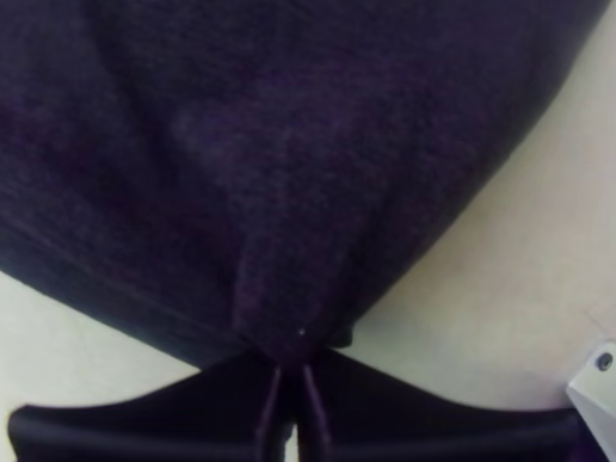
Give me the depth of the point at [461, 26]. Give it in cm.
10 cm
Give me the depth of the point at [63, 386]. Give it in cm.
14 cm
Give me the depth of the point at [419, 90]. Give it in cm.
10 cm
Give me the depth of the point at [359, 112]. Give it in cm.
10 cm
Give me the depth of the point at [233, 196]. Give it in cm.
11 cm
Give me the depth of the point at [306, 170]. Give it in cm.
11 cm
